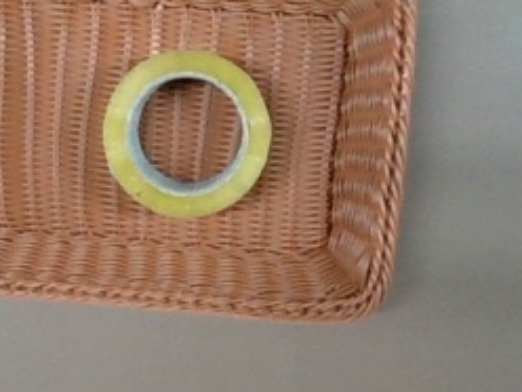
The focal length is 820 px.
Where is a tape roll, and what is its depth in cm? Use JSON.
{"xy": [163, 192], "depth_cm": 56.1}
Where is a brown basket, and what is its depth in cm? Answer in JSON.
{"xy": [17, 24], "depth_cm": 59.1}
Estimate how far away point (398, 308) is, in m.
0.614
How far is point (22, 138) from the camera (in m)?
0.603
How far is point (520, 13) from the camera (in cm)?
58.1
